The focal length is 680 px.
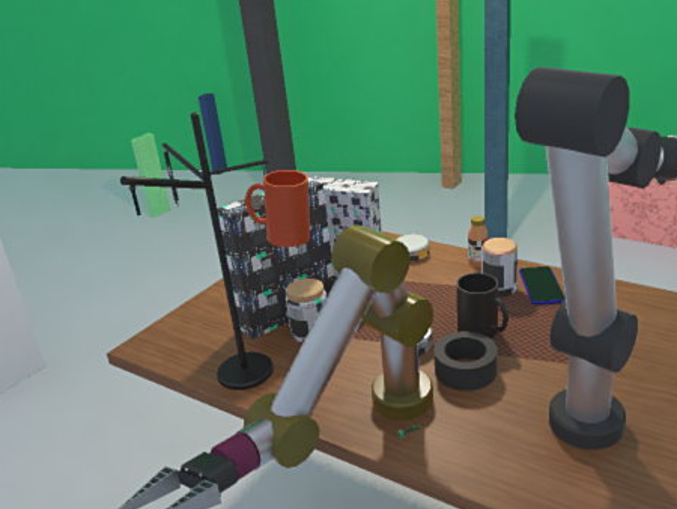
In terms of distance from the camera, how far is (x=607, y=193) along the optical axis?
81.7 centimetres

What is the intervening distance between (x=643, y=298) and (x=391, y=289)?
26.53 inches

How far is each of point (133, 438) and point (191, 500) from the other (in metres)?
1.489

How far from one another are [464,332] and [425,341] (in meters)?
0.076

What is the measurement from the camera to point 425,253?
5.357 ft

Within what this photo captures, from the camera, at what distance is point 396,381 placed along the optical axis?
1.136 m

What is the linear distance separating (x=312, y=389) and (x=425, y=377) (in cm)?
24.9

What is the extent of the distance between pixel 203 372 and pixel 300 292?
236 mm

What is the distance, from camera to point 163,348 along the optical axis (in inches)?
55.79

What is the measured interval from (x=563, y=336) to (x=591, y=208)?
253mm

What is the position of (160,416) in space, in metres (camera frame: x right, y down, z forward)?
(-0.597, 0.544, 2.357)

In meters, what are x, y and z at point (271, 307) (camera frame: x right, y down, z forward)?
(-0.136, 0.109, 1.412)

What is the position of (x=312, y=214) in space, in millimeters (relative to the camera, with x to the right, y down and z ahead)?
(-53, -81, 1397)

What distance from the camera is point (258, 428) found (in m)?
1.017

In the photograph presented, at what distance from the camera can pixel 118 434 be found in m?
2.299

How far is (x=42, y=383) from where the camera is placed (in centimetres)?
260.0

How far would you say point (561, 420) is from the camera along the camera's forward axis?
1.054 meters

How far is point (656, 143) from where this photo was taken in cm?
102.4
